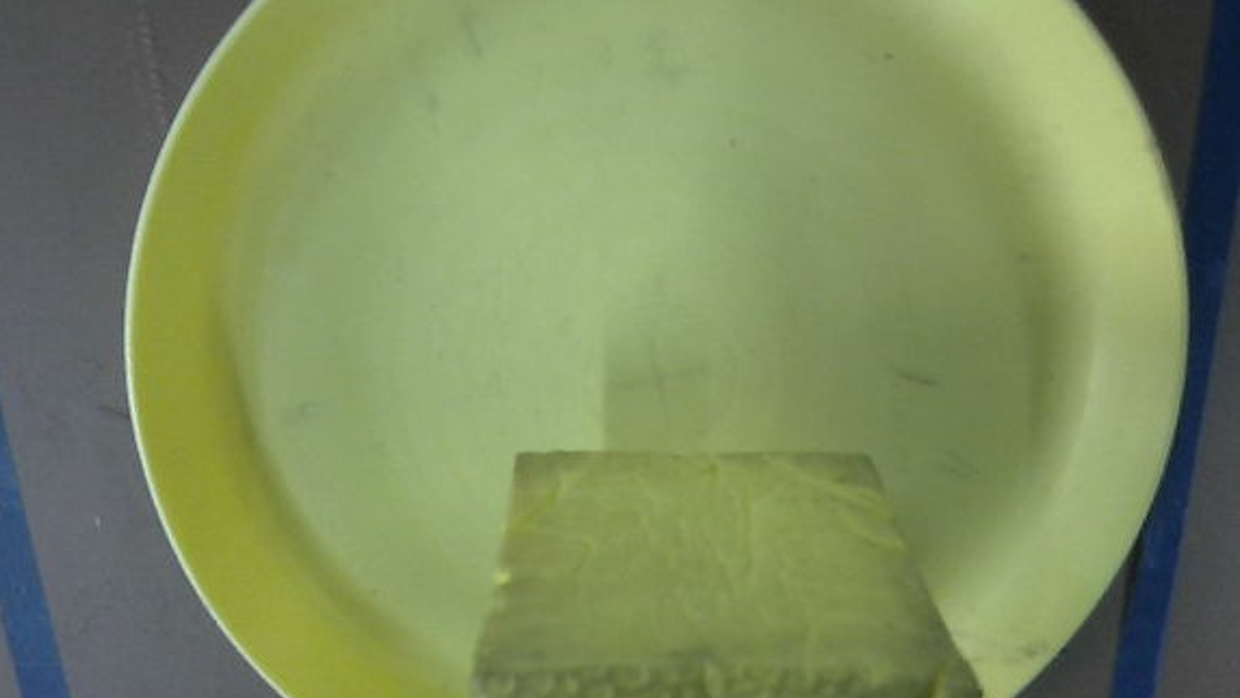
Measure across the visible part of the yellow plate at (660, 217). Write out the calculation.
Physical span: about 18.4 cm
Edge pixels: (126, 346), (1182, 346)
Span in pixels = 1182 - 126 = 1056 px
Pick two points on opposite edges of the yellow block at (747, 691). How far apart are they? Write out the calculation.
Physical span: about 6.0 cm
Edge pixels: (473, 691), (980, 691)
Span in pixels = 980 - 473 = 507 px
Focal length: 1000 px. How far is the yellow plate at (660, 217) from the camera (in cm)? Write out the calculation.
Depth = focal length * physical span / span in pixels = 1000 * 18.4 / 1056 = 17.4 cm
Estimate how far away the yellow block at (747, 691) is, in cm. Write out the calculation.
Depth = focal length * physical span / span in pixels = 1000 * 6.0 / 507 = 11.8 cm
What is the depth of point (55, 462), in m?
0.196
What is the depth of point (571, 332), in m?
0.189
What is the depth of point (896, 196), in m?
0.182
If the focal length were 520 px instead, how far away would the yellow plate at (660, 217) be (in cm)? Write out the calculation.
Depth = focal length * physical span / span in pixels = 520 * 18.4 / 1056 = 9.1 cm
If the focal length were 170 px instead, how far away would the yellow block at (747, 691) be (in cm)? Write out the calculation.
Depth = focal length * physical span / span in pixels = 170 * 6.0 / 507 = 2.0 cm
